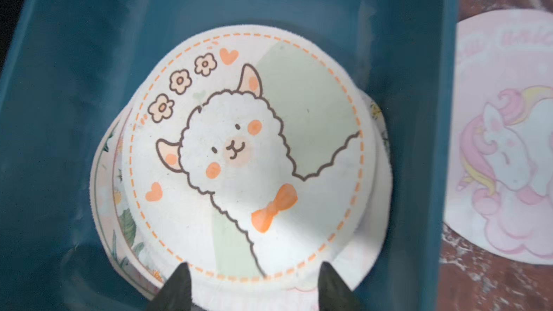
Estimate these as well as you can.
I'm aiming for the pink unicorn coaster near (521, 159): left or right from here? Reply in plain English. Should be right.
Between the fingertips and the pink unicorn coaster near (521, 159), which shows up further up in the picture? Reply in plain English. In the picture, the pink unicorn coaster near (521, 159) appears further up.
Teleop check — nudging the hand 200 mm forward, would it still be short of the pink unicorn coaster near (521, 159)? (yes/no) No
